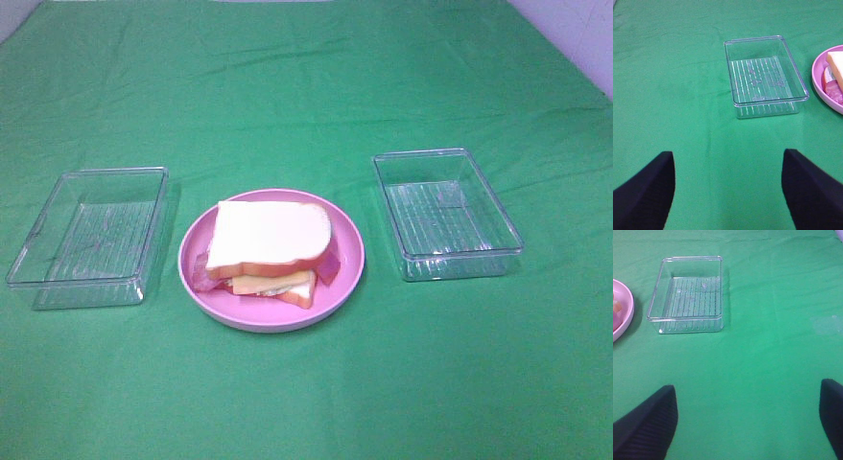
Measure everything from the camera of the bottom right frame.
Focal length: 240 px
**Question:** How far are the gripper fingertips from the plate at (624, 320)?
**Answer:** roughly 39.1 centimetres

